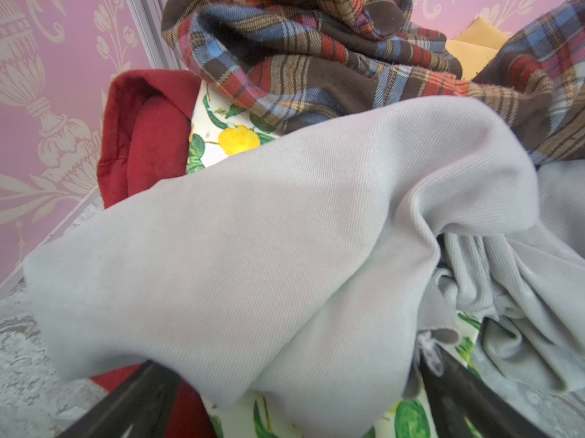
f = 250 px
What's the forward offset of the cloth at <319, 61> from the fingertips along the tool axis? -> 11.1 centimetres.
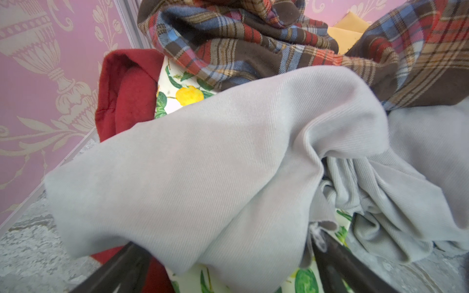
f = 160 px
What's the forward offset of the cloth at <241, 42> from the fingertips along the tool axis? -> 11.2 centimetres.
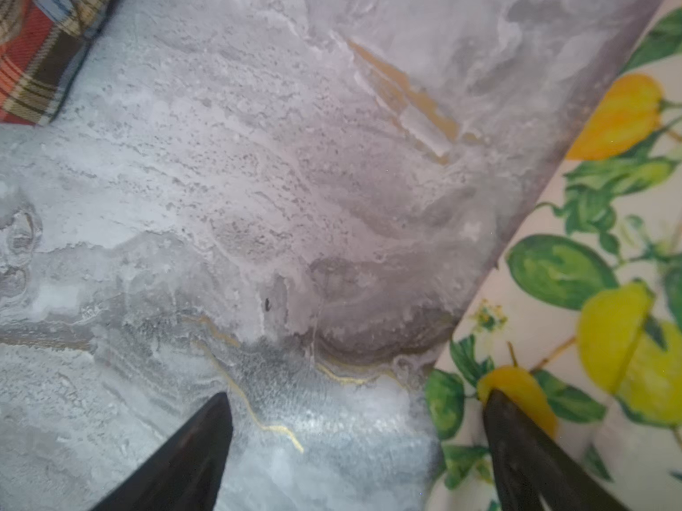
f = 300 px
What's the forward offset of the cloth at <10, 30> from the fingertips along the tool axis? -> 8.5 centimetres.
